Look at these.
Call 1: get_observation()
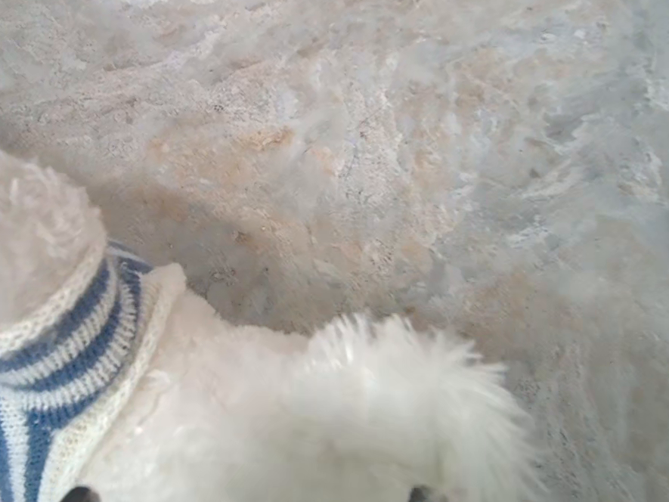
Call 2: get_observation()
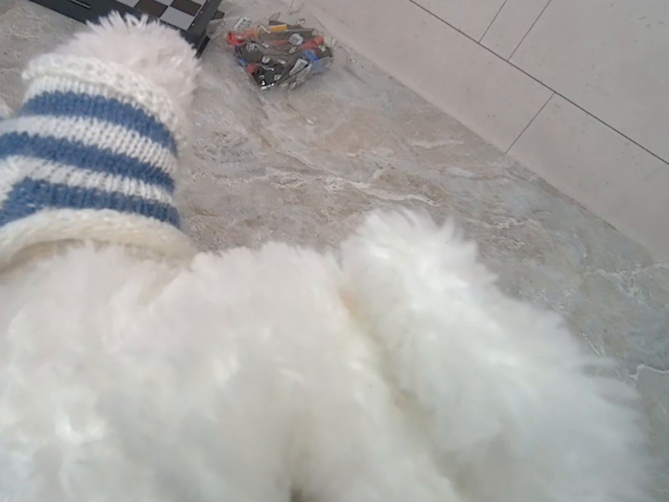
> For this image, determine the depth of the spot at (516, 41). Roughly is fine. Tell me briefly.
That's 600mm.
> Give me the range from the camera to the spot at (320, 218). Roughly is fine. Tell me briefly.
Maybe 445mm.
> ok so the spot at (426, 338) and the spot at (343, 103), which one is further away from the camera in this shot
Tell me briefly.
That would be the spot at (343, 103).
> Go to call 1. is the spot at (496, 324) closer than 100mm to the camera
no
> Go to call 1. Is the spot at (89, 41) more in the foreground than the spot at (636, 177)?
no
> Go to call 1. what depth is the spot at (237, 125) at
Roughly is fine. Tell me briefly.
I'd estimate 300mm.
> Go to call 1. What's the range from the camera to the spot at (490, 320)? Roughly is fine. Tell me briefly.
Roughly 260mm from the viewpoint.
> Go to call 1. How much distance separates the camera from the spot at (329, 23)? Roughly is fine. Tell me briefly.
Maybe 323mm.
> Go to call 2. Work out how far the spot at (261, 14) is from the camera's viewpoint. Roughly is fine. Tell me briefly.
That's 615mm.
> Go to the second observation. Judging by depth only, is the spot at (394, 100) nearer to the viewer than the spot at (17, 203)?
no
